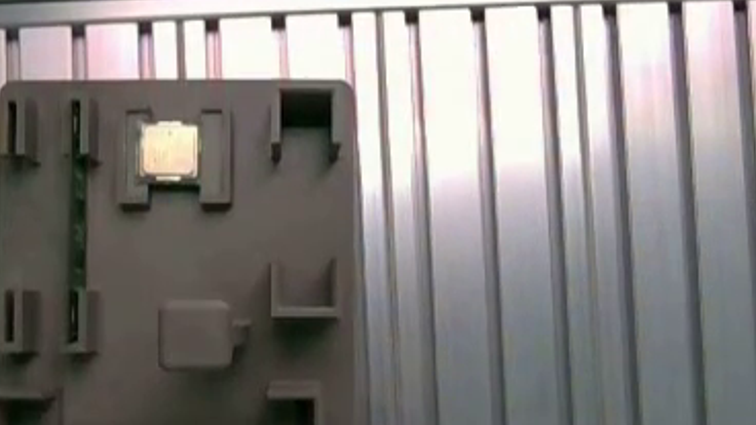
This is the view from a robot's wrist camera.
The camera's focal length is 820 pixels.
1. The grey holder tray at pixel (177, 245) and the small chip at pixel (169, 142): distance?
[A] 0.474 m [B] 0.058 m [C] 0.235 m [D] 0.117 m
[B] 0.058 m
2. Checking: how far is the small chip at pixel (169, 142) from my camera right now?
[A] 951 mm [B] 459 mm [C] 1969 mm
[B] 459 mm
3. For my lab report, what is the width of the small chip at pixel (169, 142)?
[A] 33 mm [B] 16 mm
[A] 33 mm
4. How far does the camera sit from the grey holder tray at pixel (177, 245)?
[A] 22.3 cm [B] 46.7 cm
[B] 46.7 cm
